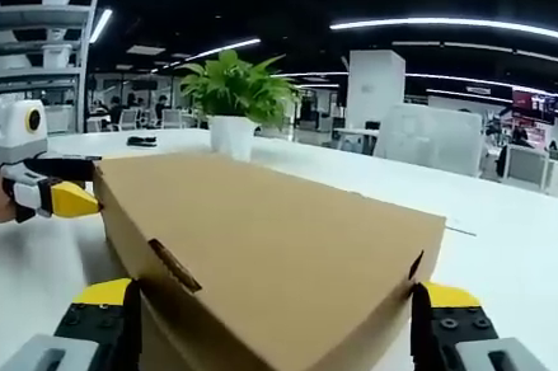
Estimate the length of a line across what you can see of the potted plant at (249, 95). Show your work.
Physical size ≈ 26.5 cm
Opposite edges: (207, 116), (285, 79)
Size in pixels = √((285 − 207)² + (116 − 79)²) = 86 px
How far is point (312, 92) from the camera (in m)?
5.453
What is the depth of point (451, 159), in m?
0.865
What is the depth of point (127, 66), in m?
5.151
